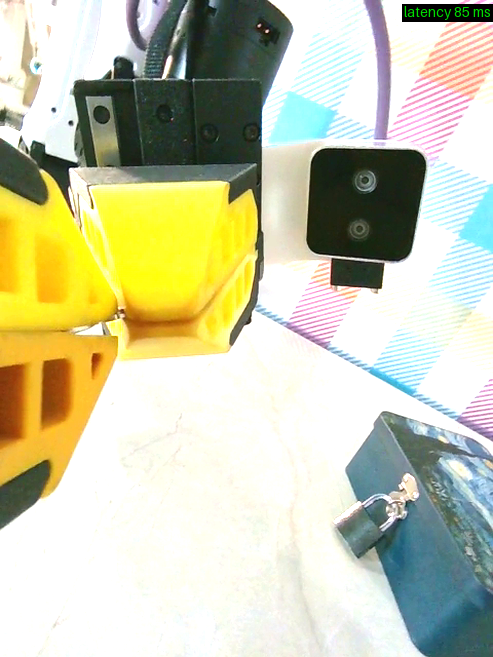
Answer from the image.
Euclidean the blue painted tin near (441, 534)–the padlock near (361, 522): 6.1 cm
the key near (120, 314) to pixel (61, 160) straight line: 40.8 cm
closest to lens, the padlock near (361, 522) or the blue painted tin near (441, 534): the blue painted tin
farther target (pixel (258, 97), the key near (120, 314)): pixel (258, 97)
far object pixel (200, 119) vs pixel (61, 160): pixel (61, 160)
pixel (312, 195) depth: 16.2 cm
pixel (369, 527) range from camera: 31.2 cm
